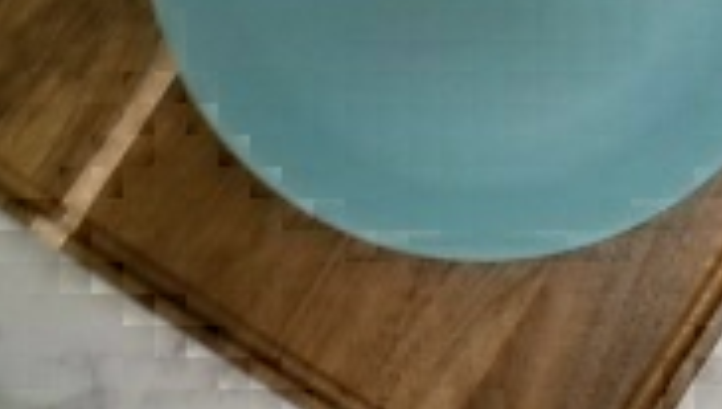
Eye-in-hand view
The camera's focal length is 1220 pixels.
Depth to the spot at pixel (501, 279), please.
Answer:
467 millimeters
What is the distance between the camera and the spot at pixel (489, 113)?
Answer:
454 millimeters
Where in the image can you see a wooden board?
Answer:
(489, 383)
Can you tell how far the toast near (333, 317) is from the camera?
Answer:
no toast in view
